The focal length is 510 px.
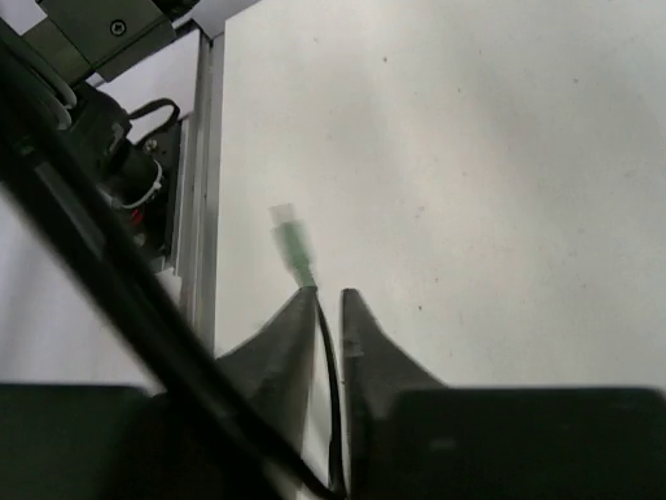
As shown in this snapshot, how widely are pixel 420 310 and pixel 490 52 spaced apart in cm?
25.8

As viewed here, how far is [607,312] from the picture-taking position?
30.6cm

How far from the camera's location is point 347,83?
0.533 metres

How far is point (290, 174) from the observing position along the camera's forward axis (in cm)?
50.4

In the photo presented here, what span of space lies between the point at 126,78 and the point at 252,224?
44.8 cm

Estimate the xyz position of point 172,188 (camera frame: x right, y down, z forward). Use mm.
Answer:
(-180, -69, 577)

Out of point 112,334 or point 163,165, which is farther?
point 163,165

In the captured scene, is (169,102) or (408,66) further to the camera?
(169,102)

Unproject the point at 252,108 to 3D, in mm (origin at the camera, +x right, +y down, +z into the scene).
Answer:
(-94, -165, 593)

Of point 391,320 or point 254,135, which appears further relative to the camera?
point 254,135

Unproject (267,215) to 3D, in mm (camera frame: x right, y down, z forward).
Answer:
(-63, -33, 491)

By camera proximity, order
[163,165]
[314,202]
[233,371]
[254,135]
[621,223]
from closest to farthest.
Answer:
1. [233,371]
2. [621,223]
3. [314,202]
4. [254,135]
5. [163,165]

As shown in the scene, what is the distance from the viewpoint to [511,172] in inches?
15.24

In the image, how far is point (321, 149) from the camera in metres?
0.501

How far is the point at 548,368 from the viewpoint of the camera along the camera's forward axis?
306mm

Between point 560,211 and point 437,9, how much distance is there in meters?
0.288

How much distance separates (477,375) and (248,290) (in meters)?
0.218

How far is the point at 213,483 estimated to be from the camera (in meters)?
0.051

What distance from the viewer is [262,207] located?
50.0 centimetres

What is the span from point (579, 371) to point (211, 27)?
0.713 metres

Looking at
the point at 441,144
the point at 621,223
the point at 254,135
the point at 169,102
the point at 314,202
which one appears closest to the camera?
the point at 621,223

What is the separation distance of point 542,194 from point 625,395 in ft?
1.179

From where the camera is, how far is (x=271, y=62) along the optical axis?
2.039 ft
